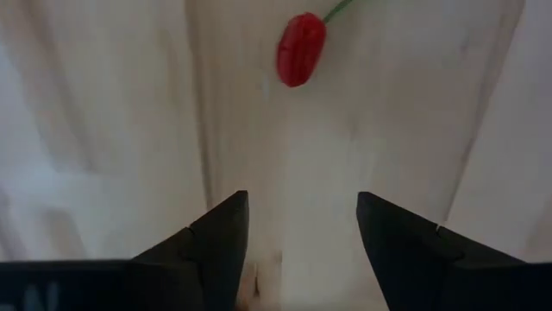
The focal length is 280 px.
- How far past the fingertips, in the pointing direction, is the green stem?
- 4.0 cm
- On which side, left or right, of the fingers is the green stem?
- right
